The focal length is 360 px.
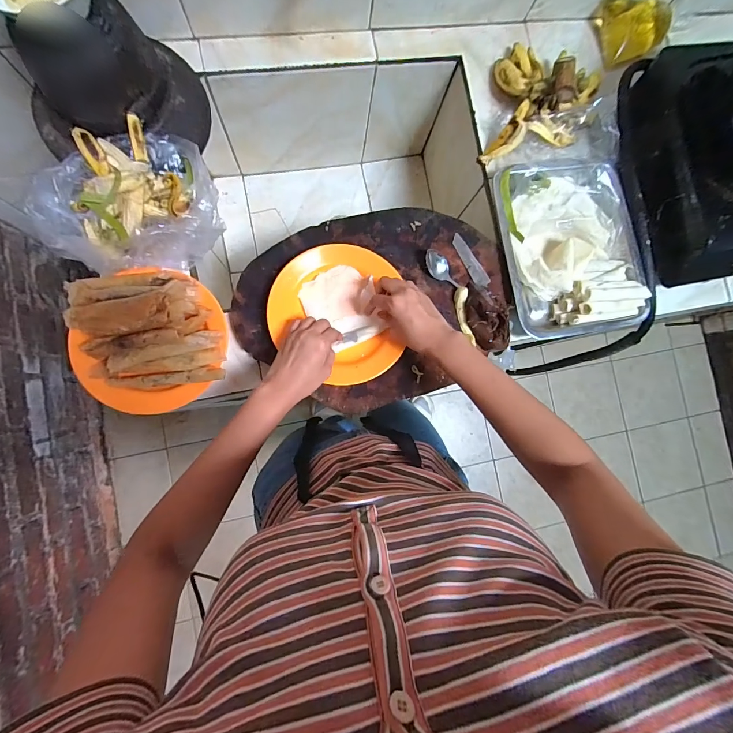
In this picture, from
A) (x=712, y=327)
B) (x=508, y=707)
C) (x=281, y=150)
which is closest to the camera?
(x=508, y=707)

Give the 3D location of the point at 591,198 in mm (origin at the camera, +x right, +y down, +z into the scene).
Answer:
(394, -295, 618)

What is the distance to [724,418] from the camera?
4.965 ft

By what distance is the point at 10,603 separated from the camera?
2.633 ft

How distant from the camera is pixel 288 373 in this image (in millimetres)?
463

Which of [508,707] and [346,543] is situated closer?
[508,707]

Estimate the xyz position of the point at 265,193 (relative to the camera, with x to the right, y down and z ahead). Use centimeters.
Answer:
(-24.6, -42.4, 87.0)

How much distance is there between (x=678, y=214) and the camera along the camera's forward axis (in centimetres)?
59.0

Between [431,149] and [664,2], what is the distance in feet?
1.519

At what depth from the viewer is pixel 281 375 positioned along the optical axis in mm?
460

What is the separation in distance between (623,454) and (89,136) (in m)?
1.898

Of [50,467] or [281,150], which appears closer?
[281,150]

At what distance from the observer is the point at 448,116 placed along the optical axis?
2.468ft

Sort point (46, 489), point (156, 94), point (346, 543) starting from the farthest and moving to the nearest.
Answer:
1. point (46, 489)
2. point (156, 94)
3. point (346, 543)

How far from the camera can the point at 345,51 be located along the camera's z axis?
625 mm

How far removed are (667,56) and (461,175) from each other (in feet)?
1.147

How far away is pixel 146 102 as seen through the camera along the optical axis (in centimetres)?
49.1

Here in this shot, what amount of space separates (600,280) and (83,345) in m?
0.803

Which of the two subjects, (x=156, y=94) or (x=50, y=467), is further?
(x=50, y=467)

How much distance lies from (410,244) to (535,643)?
1.769 feet

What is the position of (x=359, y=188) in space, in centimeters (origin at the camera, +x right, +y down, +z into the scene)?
(-1.6, -44.9, 89.3)

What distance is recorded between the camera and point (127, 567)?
0.309 meters

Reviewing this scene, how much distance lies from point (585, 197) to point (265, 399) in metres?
0.646
